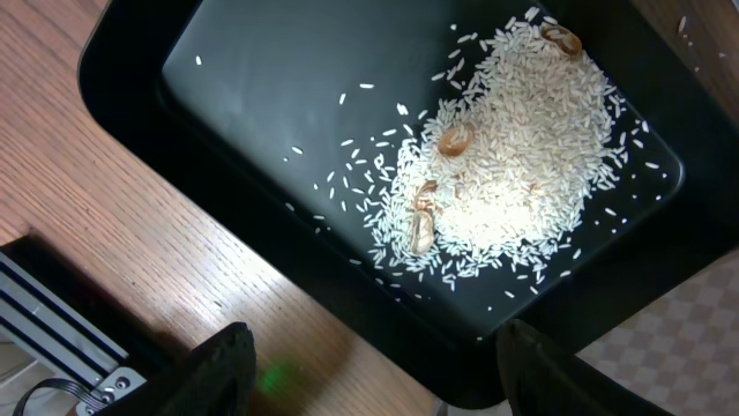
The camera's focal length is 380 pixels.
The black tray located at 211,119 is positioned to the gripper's left.
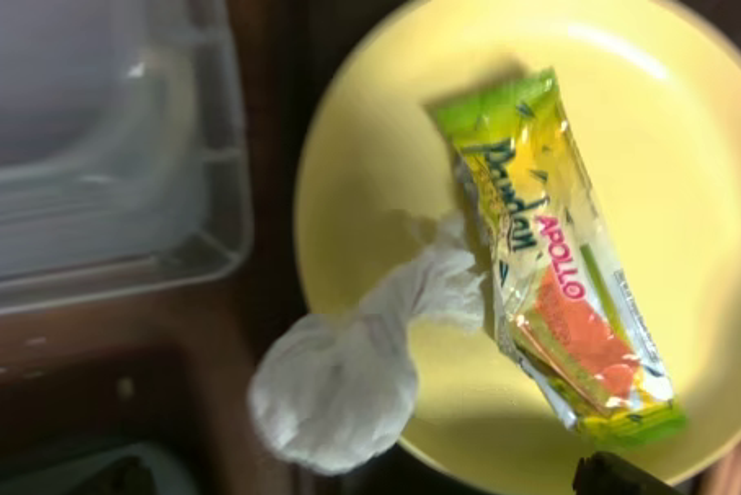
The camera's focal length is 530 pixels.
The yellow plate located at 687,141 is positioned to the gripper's right.
